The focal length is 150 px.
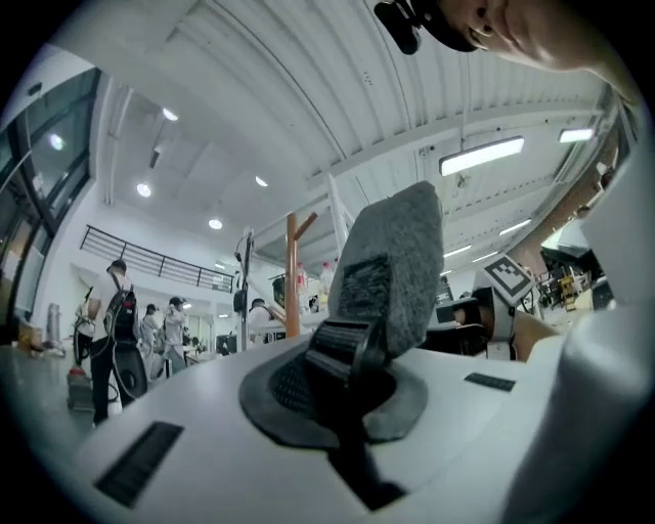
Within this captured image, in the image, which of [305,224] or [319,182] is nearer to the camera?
[305,224]

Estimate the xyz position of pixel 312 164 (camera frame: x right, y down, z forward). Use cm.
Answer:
(-15.2, -96.5, 141.6)

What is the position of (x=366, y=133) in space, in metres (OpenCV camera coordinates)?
(0.359, -1.159, 1.166)

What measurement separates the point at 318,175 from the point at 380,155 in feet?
2.12

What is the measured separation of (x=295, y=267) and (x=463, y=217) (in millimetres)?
3425

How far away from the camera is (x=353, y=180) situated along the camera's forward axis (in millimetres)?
1682

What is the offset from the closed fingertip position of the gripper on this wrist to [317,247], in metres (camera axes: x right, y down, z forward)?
(-0.068, -0.128, 0.812)

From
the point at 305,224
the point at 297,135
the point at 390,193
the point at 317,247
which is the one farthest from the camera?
the point at 390,193

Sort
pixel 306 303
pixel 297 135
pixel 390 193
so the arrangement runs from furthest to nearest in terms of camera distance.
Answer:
pixel 390 193
pixel 297 135
pixel 306 303

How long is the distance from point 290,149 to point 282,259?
3.413 feet

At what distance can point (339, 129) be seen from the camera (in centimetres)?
111.9

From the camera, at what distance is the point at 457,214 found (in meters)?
2.40

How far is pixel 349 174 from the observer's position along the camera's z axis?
137.5cm

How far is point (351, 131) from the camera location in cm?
114.4

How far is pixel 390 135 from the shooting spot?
3.871 feet

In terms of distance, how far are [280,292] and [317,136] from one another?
1.34 meters

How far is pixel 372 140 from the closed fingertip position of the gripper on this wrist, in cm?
169.1

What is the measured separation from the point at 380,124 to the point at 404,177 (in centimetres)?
78.9

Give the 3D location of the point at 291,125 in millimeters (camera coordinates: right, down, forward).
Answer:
(-302, -1112, 1024)

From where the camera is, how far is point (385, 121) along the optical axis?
1050mm

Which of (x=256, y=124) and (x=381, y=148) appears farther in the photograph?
(x=381, y=148)

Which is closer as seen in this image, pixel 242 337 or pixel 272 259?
pixel 242 337

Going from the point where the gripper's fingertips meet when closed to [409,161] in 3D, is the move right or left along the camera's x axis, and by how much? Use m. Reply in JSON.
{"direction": "right", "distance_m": 0.916}

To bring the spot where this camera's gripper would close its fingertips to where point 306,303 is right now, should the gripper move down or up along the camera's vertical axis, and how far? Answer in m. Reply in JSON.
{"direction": "down", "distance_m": 0.123}

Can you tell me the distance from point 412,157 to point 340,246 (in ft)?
5.53

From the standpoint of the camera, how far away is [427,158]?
1397mm

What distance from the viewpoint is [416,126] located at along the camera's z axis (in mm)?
1071
